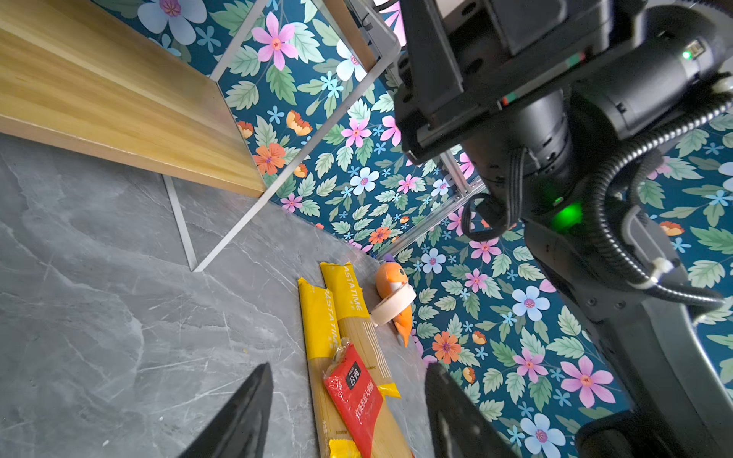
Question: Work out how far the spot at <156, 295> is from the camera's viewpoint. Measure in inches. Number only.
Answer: 11.9

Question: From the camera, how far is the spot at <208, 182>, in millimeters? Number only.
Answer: 243

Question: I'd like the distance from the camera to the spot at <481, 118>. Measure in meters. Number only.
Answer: 0.129

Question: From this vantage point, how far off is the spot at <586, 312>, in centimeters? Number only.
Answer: 18.2

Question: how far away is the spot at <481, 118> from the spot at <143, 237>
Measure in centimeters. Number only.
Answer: 39.4

